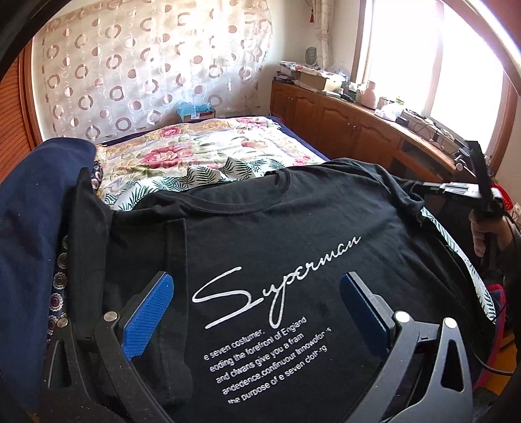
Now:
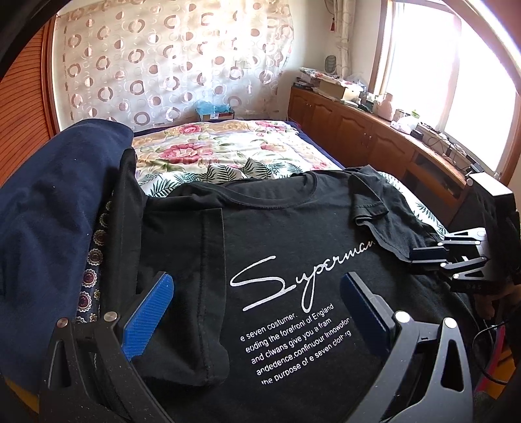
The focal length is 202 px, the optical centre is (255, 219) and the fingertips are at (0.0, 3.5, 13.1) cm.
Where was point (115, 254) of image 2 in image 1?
[76, 277]
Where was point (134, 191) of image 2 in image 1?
[93, 209]
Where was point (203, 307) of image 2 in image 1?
[163, 327]
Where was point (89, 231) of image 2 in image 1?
[51, 256]
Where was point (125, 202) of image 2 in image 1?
[83, 222]
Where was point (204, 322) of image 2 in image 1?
[165, 342]
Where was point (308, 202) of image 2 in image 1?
[279, 204]
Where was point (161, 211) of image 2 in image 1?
[126, 226]
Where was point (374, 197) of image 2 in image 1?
[355, 192]
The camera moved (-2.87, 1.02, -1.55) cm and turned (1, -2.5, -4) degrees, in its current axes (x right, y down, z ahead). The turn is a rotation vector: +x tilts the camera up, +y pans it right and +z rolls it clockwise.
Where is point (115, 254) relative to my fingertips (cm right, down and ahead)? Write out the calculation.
Same point in image 1: (76, 277)
Lens distortion: too large to triangulate
Estimated depth ≈ 12.2 cm
Right of the camera ≈ -10.4 cm
Down from the camera ≈ 2.6 cm
From the fingertips = (right, down, depth) - fingertips = (-10.4, 2.6, 12.2) - (0.0, 3.5, 13.1) = (-10.4, -0.9, -0.9) cm
If I closed now, would that point be between the fingertips? no
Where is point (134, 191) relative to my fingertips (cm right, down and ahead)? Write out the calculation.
Same point in image 1: (93, 209)
Lens distortion: too large to triangulate
Estimated depth ≈ 16.4 cm
Right of the camera ≈ -11.4 cm
Down from the camera ≈ -2.6 cm
From the fingertips = (right, down, depth) - fingertips = (-11.4, -2.6, 16.4) - (0.0, 3.5, 13.1) = (-11.4, -6.1, 3.3) cm
If I closed now, would that point be between the fingertips? no
